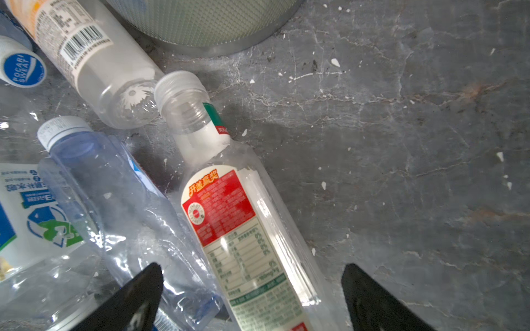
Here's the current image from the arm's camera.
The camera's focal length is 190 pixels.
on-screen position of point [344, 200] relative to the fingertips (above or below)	above
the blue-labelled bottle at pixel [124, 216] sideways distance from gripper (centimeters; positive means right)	-8.7
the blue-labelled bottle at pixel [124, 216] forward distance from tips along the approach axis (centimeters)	3.9
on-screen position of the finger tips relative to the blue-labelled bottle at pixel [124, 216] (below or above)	below
